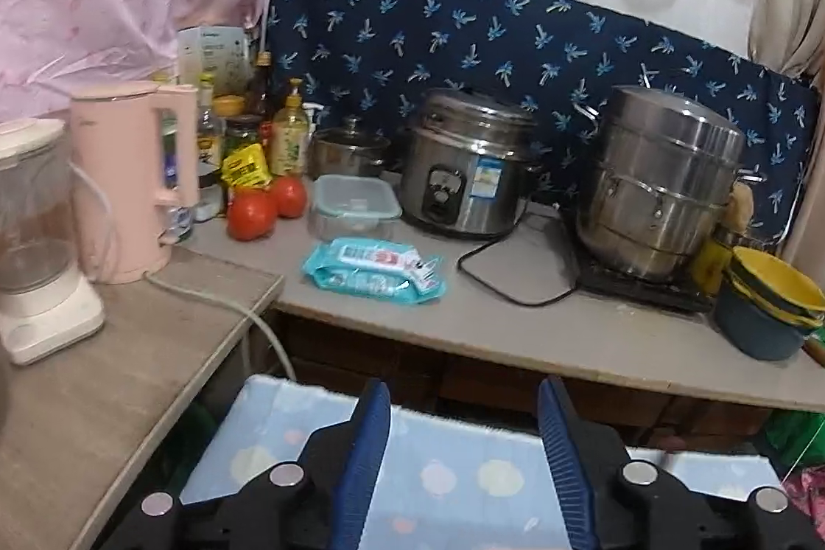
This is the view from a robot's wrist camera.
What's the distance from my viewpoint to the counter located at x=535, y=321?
I'd estimate 67.0 cm.
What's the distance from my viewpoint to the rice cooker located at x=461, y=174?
I'd estimate 79.5 cm.
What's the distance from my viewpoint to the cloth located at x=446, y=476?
I'd estimate 40.8 cm.
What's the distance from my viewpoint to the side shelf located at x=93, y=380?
I'd estimate 32.7 cm.
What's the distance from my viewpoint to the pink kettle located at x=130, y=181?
I'd estimate 43.2 cm.
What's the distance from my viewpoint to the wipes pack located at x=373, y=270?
I'd estimate 62.7 cm.
